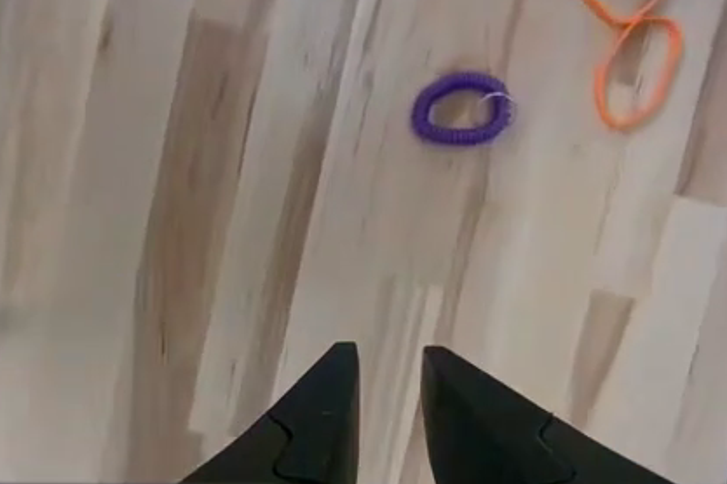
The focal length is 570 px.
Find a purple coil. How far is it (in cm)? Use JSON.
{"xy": [466, 82], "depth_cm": 32.7}
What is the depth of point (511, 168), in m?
0.339
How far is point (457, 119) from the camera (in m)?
0.331
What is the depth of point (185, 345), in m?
0.324
